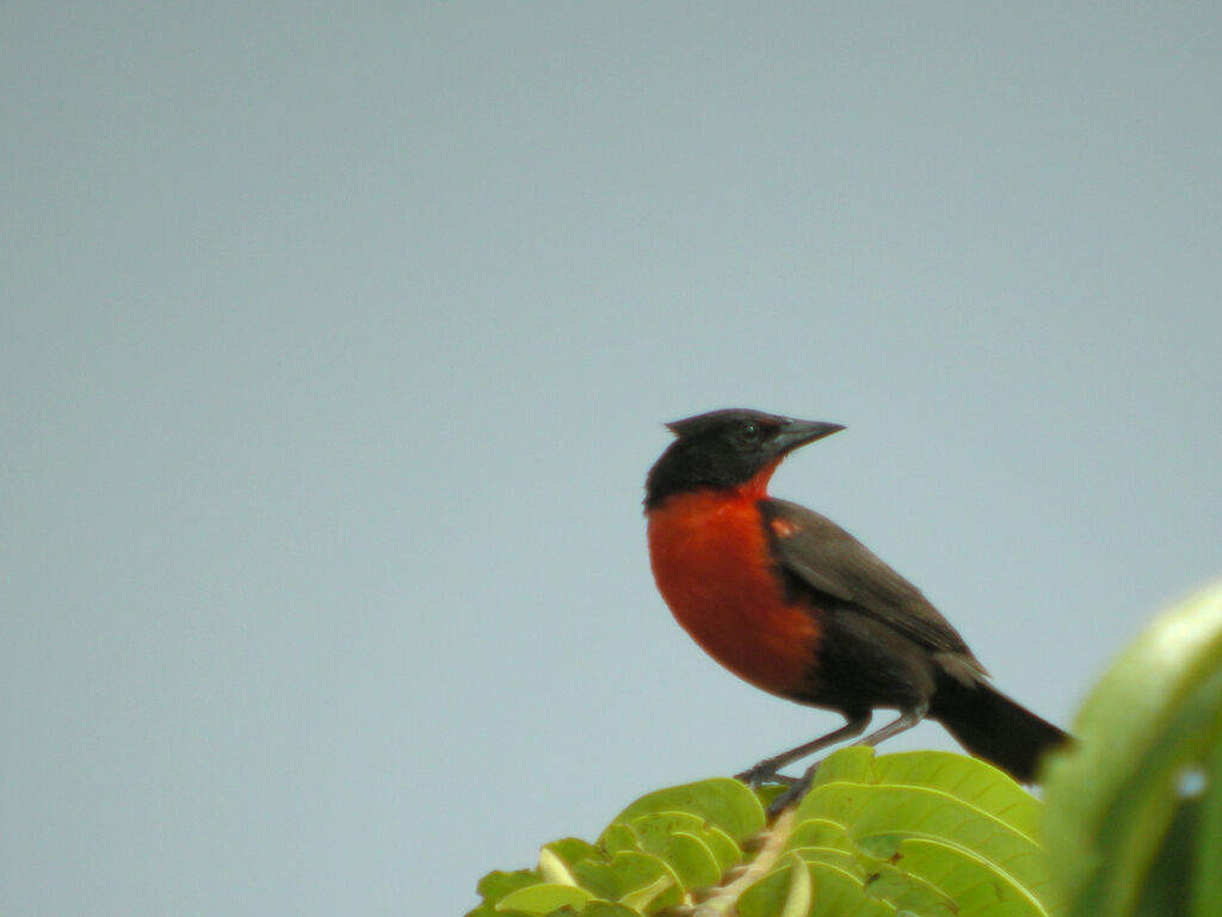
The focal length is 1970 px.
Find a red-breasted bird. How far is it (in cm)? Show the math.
Pixel: (810, 603)
Edge pixels: (656, 463), (1030, 779)
Size in the image = sqrt((1030 - 656)**2 + (779 - 463)**2) = 490 px
Actual size ~ 14.8 cm
Distance from the camera = focal length * actual size / size in the image = 1970 * 14.8 / 490 = 59.5 cm
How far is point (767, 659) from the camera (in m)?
0.580
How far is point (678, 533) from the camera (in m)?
0.599
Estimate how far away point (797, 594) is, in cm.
58.7
